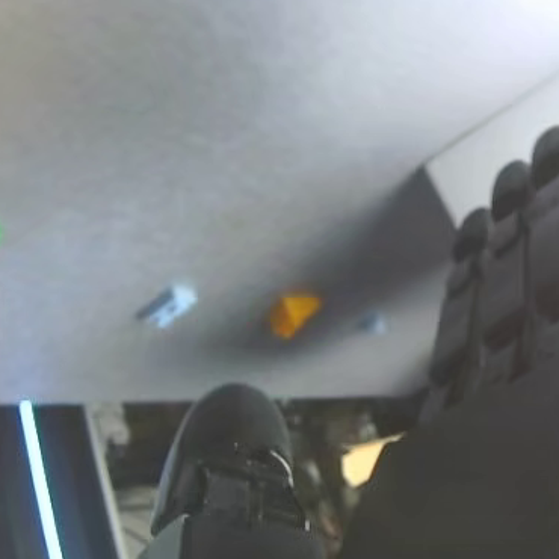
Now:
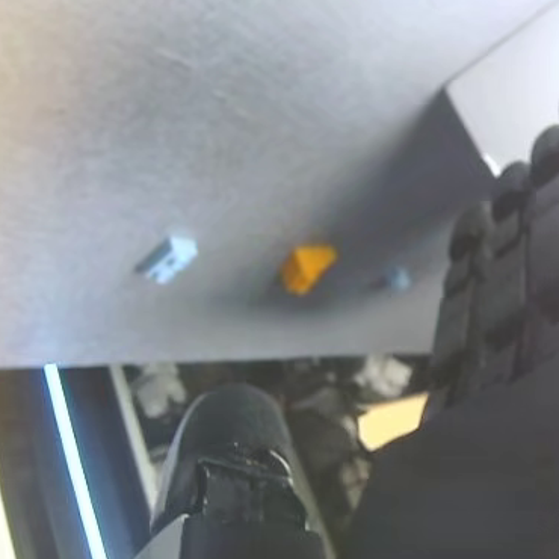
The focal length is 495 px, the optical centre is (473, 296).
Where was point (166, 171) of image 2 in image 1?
[178, 230]
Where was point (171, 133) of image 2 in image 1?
[187, 200]
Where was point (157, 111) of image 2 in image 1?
[179, 182]
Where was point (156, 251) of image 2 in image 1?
[158, 299]
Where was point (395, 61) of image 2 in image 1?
[383, 144]
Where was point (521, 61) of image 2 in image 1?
[490, 147]
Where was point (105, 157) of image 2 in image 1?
[127, 219]
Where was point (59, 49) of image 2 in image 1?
[106, 135]
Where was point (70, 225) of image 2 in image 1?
[86, 275]
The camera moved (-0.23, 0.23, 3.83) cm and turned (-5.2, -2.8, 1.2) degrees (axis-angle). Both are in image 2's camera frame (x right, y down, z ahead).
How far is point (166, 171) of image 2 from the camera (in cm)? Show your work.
Same point in image 1: (178, 230)
Lens distortion: small
With the camera's turn undone = (178, 230) rotated by (5.2, 2.8, -1.2) degrees = (204, 192)
Parallax in x = 204 − 166 = 38 px
Pixels from centre = 204 − 473 = -269 px
Depth = (focal length × move right − pixels from centre × move ahead) ÷ parallax = (495 × (-0.23) − (-269) × 3.83) ÷ 38 = (-113.85 − (-1030.27)) ÷ 38 = 916.42 ÷ 38 = 24.1 cm
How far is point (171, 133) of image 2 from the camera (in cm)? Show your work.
Same point in image 1: (187, 200)
Lens distortion: small
With the camera's turn undone = (187, 200) rotated by (5.2, 2.8, -1.2) degrees = (210, 161)
Parallax in x = 210 − 171 = 39 px
Pixels from centre = 210 − 473 = -263 px
Depth = (focal length × move right − pixels from centre × move ahead) ÷ parallax = (495 × (-0.23) − (-263) × 3.83) ÷ 39 = (-113.85 − (-1007.29)) ÷ 39 = 893.44 ÷ 39 = 22.9 cm
